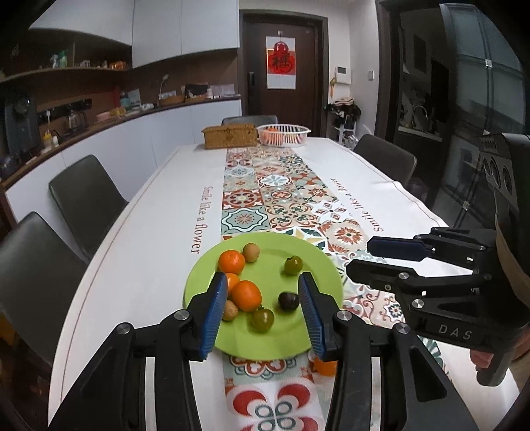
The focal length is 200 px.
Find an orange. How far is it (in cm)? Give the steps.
Pixel: (245, 292)
Opposite edges: (235, 285), (258, 307)
Span in pixels = √((258 - 235)² + (307 - 285)²) = 32 px
Real span ≈ 4.0 cm
Depth = focal length · real span / span in pixels = 200 · 4.0 / 32 = 25.0 cm
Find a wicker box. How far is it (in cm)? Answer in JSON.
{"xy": [231, 135], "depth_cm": 89.4}
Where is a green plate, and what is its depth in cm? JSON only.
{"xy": [288, 338], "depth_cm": 21.2}
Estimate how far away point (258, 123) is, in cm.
115.4
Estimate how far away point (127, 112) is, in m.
1.49
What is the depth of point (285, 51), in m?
1.68
